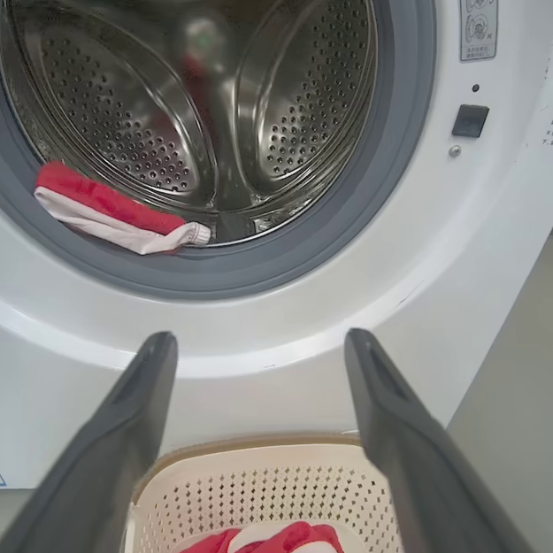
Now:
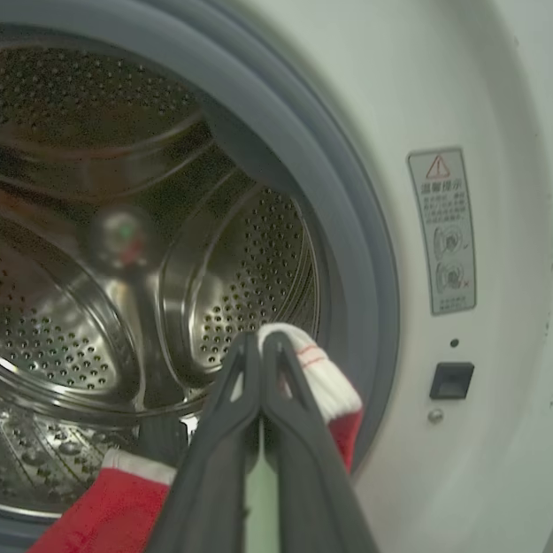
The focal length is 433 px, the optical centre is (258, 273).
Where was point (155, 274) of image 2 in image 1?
[231, 81]
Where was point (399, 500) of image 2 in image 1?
[421, 215]
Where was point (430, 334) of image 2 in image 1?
[457, 79]
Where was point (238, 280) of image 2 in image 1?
[304, 91]
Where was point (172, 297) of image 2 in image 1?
[245, 103]
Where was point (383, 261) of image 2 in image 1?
[426, 12]
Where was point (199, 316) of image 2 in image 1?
[267, 126]
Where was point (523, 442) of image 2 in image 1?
[518, 171]
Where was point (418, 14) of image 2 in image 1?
out of view
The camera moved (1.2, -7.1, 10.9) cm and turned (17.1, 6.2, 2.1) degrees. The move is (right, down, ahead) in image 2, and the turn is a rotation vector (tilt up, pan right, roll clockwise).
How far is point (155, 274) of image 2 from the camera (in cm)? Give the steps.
Same point in image 1: (231, 81)
Lens distortion: small
Without the rotation = (231, 81) rotated by (-17.1, -6.2, -2.1) degrees = (183, 222)
Shift in y = 222 - 274 = -52 px
Pixels from centre = 222 - 273 = -51 px
Depth = (focal length · move down - pixels from centre · move ahead) / shift = (433 · (-7.1) - (-51) · 10.9) / (-52) = (-3074.3 - (-555.9)) / (-52) = -2518.4 / (-52) = 48.4 cm
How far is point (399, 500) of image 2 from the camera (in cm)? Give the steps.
Same point in image 1: (421, 215)
Lens distortion: small
Without the rotation = (421, 215) rotated by (-17.1, -6.2, -2.1) degrees = (370, 340)
Shift in y = 340 - 500 = -160 px
Pixels from centre = 340 - 273 = 67 px
Depth = (focal length · move down - pixels from centre · move ahead) / shift = (433 · (-7.1) - 67 · 10.9) / (-160) = (-3074.3 - 730.3) / (-160) = -3804.6 / (-160) = 23.8 cm
